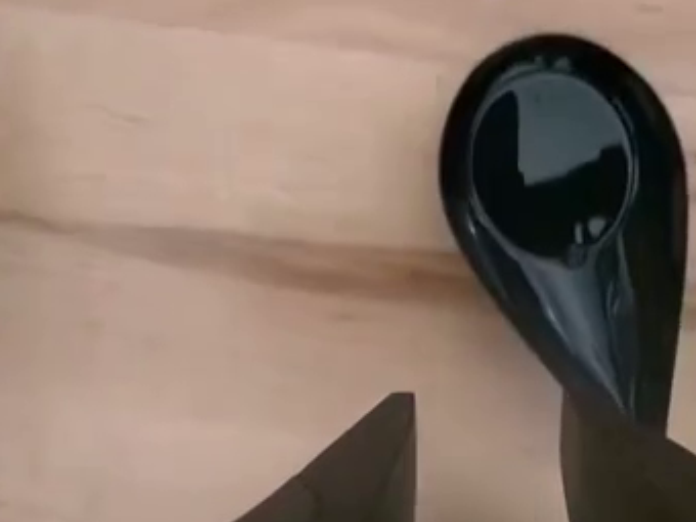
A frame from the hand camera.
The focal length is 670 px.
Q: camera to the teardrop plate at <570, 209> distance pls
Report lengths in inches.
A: 5.8 in
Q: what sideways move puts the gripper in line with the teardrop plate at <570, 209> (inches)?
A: Right 0.8 in
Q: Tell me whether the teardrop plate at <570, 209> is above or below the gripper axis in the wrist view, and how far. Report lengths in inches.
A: Up 1.0 in
